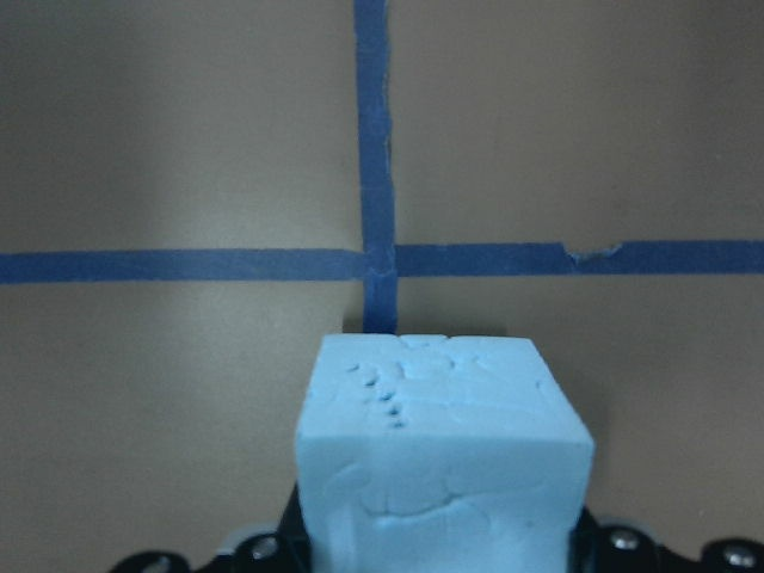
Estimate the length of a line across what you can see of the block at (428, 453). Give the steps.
True size ≈ 5.8 cm
Endpoints: (296, 453), (592, 453)
Size in pixels = 592 - 296 = 296 px
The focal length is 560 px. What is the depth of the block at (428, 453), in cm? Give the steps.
Depth = focal length × true size / size in pixels = 560 × 5.8 / 296 = 11.0 cm
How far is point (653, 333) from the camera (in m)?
0.166
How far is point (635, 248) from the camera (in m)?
0.161
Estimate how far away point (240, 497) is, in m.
0.192
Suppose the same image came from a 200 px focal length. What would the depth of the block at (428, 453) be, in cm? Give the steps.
Depth = focal length × true size / size in pixels = 200 × 5.8 / 296 = 3.9 cm
